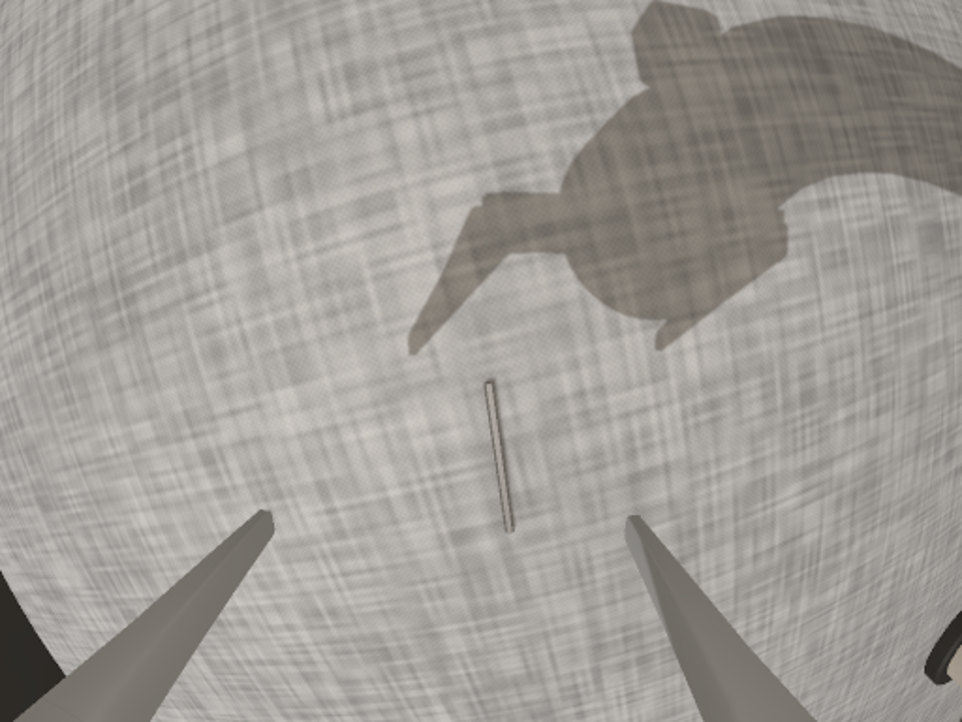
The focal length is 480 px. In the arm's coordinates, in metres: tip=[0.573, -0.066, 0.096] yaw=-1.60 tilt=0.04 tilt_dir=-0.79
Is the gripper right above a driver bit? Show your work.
Driver bit: pixel (498, 455)
Going straight down, the gripper lands at: (455, 430)
Gap right in the image ~ 0.016 m
Gap up in the image ~ -0.009 m
Image right, in the arm's axes = (cos(yaw), sin(yaw)) = (cos(-1.60), sin(-1.60)) = (-0.029, -1.000)
Image up, in the arm's axes = (-sin(yaw), cos(yaw)) = (1.000, -0.029)
Move = gap right * image right + gap up * image up = 0.016 * (-0.029, -1.000) + (-0.009) * (1.000, -0.029) = (-0.009, -0.016) m
New position = tip + move = (0.573, -0.066) + (-0.009, -0.016) = (0.564, -0.082) m
Length of the move = sqrt((-0.009)**2 + (-0.016)**2) = 0.018 m
Lined up (within 0.02 m)? 0.018 < 0.02, so yes
